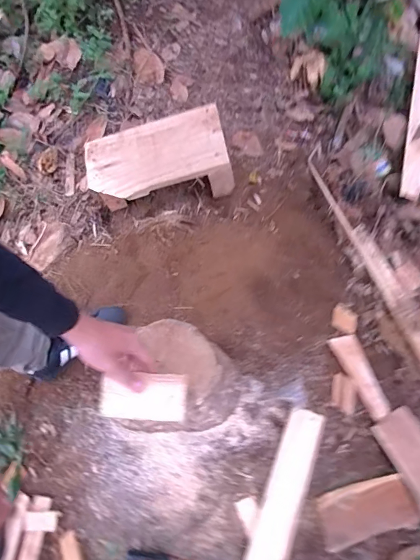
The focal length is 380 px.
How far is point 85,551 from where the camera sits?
2.597 feet

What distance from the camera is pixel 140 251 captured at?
1039mm

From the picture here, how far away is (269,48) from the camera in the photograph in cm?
125.4

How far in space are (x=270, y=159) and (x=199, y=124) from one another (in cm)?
23.8

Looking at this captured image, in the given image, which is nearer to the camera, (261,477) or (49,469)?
(261,477)

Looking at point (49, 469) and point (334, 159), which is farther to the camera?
point (334, 159)

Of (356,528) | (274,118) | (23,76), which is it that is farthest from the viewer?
(23,76)

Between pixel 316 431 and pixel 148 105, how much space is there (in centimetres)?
105.5

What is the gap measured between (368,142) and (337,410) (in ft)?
2.758

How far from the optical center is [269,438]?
75.4 centimetres

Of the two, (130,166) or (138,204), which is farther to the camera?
(138,204)

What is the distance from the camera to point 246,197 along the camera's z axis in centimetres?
104.1

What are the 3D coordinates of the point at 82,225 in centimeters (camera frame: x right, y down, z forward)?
(-38.1, -16.1, 113.7)

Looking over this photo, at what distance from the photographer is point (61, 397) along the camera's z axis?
3.103ft

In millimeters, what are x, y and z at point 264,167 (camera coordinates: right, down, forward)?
(155, -322, 1092)

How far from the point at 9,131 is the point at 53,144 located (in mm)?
198

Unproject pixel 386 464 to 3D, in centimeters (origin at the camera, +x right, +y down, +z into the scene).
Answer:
(34.9, 36.4, 75.4)

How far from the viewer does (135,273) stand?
1.023m

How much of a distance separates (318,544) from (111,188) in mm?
875

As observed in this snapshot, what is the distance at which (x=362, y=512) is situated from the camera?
701mm

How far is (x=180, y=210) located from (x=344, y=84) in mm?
681

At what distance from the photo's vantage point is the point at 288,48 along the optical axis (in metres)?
1.240

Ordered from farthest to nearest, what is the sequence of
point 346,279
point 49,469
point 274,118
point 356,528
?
point 274,118, point 346,279, point 49,469, point 356,528
